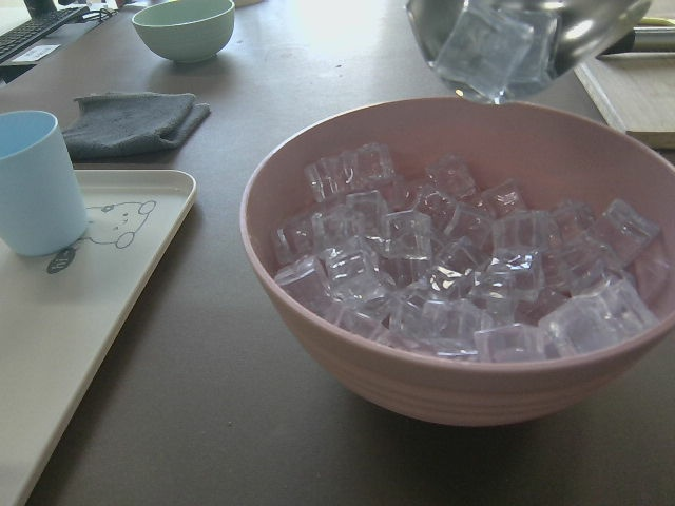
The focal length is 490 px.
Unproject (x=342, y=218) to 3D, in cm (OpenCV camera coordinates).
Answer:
(0.2, -1.9, 25.6)

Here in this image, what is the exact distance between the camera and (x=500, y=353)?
0.177 metres

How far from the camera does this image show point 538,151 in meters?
0.288

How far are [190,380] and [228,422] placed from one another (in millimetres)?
37

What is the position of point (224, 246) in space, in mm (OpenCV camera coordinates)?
(-83, -7, 357)

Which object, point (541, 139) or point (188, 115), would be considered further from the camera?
point (188, 115)

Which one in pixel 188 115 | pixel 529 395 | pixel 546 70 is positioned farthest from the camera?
pixel 188 115

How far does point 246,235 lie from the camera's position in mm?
202

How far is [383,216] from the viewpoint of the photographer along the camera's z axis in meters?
0.264

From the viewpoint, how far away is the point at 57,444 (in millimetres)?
245

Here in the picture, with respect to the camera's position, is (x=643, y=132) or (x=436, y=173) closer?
(x=436, y=173)

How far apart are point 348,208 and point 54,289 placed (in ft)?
0.697

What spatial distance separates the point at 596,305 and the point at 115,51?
755mm

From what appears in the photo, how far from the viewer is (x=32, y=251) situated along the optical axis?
1.162 feet

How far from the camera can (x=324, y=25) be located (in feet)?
2.437

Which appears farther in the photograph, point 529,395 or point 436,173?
point 436,173

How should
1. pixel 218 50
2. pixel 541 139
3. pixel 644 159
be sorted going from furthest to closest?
pixel 218 50 > pixel 541 139 > pixel 644 159

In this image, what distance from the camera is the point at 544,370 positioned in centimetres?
14.7

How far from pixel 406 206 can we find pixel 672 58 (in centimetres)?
42.2

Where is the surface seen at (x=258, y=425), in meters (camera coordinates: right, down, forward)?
(-0.040, 0.085, 0.246)

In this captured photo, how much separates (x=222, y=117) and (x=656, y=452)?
46.7 centimetres

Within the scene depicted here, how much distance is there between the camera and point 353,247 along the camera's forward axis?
0.242m

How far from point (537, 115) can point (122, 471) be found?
11.38 inches
